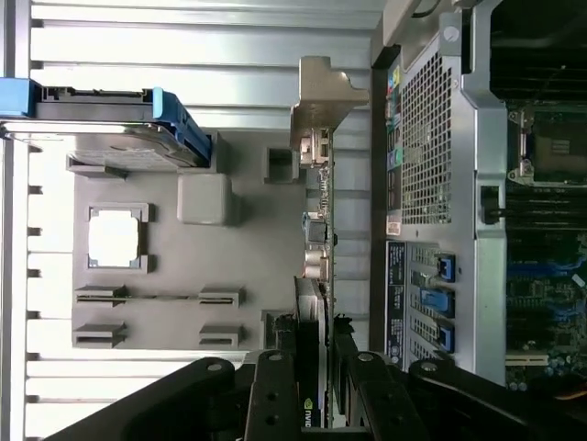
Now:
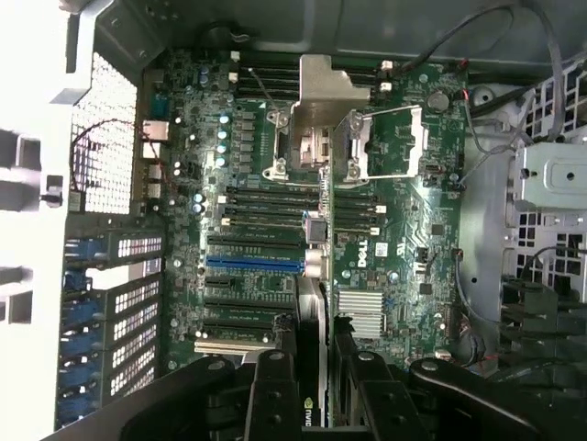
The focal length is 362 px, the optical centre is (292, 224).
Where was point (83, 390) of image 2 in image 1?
hidden
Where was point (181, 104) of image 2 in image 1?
hidden
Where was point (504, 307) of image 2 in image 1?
out of view
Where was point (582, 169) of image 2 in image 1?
out of view
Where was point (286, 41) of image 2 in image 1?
[531, 37]
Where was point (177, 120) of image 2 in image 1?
hidden
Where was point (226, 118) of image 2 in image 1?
hidden
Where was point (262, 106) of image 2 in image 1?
hidden
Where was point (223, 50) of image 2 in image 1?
hidden
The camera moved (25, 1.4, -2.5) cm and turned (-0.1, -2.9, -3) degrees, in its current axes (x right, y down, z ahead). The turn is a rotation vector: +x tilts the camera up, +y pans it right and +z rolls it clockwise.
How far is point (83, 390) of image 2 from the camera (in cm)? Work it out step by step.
Match in image 1: hidden, so can't triangulate
Depth by eye ≈ 24.4 cm
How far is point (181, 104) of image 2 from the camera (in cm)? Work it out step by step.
Match in image 1: hidden, so can't triangulate
Depth by eye ≈ 35.4 cm
